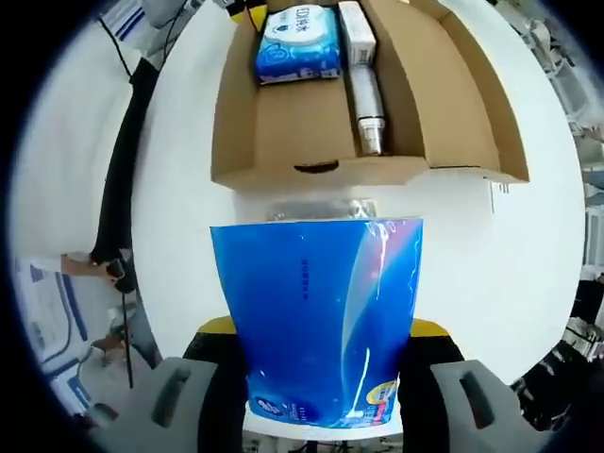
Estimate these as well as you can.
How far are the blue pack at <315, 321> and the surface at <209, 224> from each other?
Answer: Roughly 8.2 in
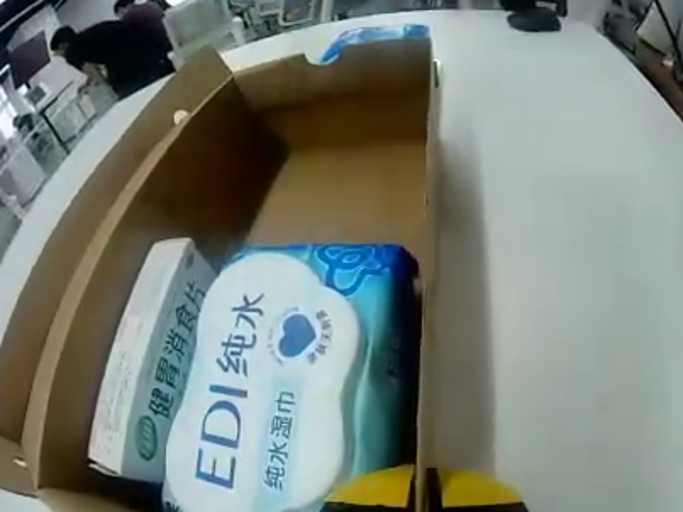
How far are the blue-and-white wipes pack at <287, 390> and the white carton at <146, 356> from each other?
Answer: Roughly 2.8 in
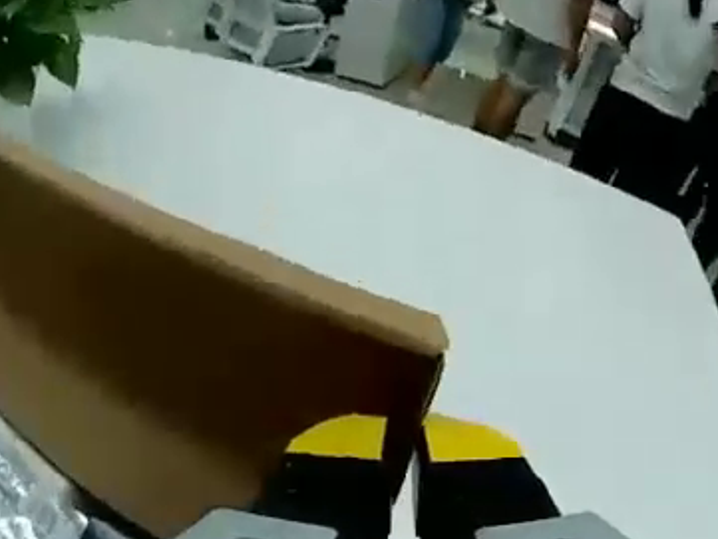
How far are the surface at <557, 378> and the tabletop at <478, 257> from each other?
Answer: Roughly 7.1 in
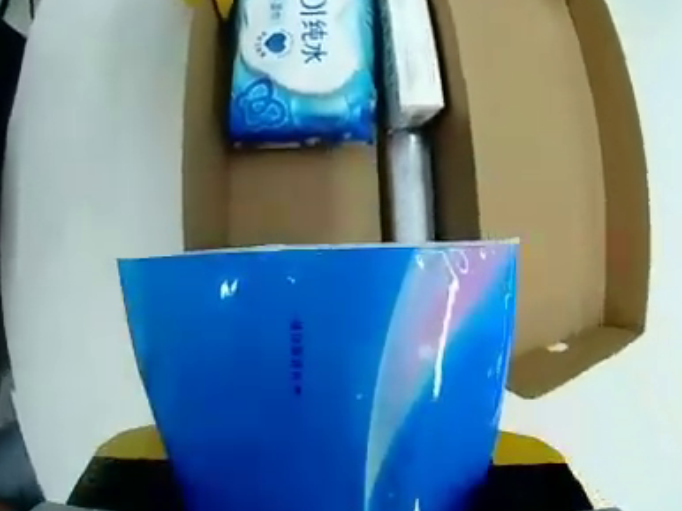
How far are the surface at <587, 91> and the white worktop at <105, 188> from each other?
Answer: Roughly 15.9 in
